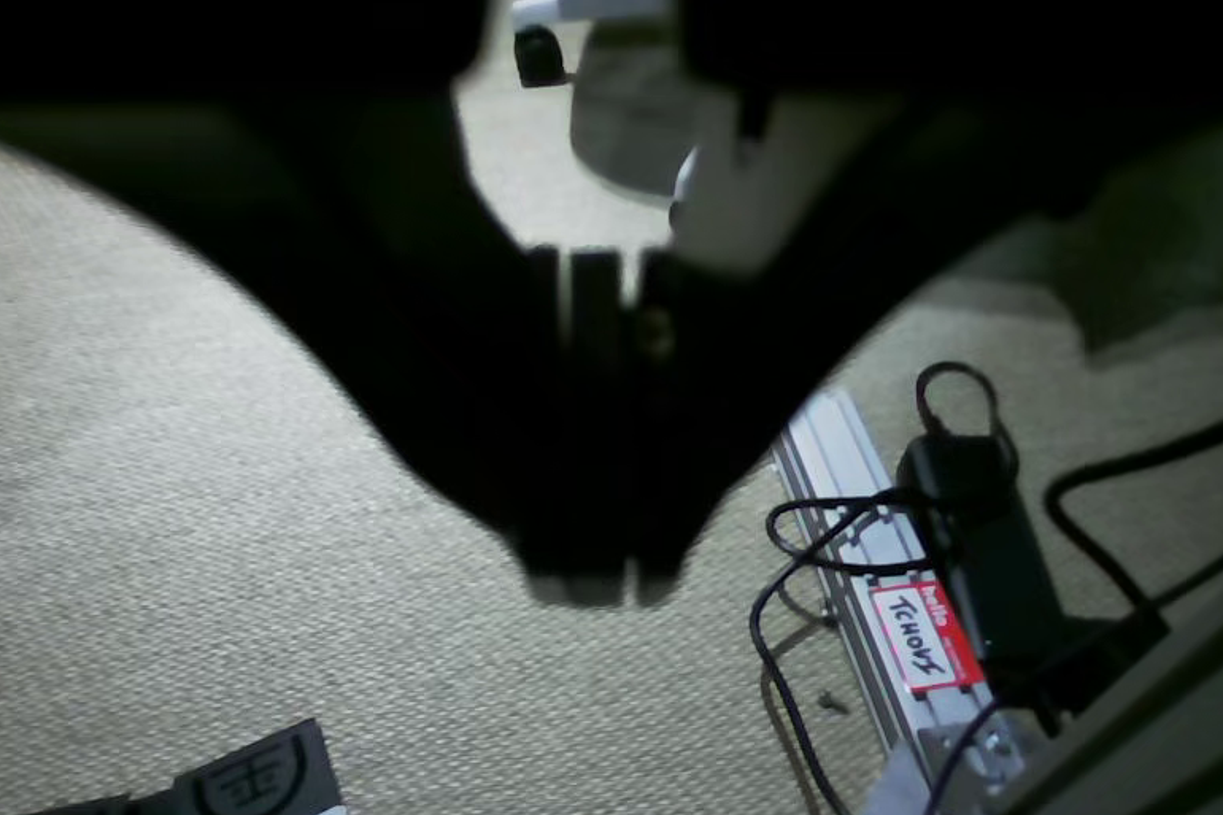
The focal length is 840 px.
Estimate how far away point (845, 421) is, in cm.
74.1
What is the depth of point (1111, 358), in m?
0.857
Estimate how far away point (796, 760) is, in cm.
57.7
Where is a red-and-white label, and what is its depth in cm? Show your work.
Pixel: (926, 637)
Edge pixels: (904, 583), (947, 686)
Apparent size = sqrt((947 - 904)^2 + (686 - 583)^2) = 112 px
Physical size: about 7.5 cm
Distance = focal length * physical size / apparent size = 840 * 7.5 / 112 = 56.2 cm
